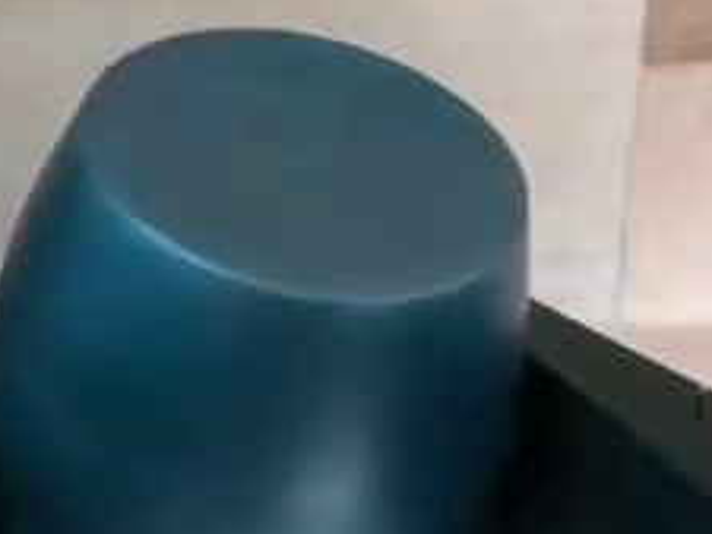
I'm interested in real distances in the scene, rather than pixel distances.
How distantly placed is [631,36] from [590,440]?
0.047m

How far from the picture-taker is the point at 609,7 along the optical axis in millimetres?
108

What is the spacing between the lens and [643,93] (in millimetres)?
113

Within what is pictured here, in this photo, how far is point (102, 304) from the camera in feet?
0.232

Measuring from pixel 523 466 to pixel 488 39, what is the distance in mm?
43

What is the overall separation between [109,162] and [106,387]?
0.052 ft

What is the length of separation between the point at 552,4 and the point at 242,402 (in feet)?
0.189

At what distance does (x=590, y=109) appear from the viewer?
0.113 metres

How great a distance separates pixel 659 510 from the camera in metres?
0.074

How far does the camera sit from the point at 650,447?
7.5cm

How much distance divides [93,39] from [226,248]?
1.77 inches

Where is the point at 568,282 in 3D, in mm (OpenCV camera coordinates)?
(23, 1, 124)

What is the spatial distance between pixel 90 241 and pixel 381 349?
0.83 inches

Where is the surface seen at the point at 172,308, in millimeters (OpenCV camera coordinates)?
(-12, 3, 69)

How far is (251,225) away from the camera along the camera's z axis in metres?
0.072

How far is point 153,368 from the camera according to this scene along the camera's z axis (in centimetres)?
7.0

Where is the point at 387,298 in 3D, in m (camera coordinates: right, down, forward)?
(0.002, 0.002, 0.071)

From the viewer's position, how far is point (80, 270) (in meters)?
0.072
